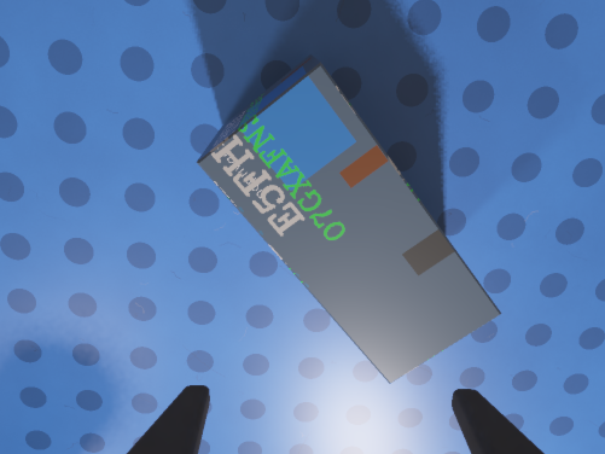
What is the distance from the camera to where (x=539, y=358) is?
11.82 inches

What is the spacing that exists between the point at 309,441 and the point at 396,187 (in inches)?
8.11

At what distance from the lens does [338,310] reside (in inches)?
7.75

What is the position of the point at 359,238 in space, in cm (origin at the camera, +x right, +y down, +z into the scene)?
(2.1, 0.4, 18.6)

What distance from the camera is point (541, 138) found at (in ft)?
0.828

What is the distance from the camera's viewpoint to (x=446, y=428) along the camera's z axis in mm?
317

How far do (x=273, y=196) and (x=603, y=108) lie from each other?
0.180m

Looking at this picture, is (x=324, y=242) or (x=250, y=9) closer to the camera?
(x=324, y=242)

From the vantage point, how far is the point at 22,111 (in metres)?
0.241

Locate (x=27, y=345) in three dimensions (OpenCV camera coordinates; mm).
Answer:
(-157, 68, 287)

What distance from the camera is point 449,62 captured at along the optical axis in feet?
0.781

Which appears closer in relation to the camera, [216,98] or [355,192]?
[355,192]

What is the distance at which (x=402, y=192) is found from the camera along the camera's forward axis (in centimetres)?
18.0

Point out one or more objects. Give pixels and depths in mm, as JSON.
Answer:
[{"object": "box", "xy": [345, 221], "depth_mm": 184}]

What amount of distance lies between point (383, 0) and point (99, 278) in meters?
0.202

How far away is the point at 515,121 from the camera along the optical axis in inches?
9.81

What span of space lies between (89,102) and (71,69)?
0.016 m

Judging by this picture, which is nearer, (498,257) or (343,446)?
(498,257)
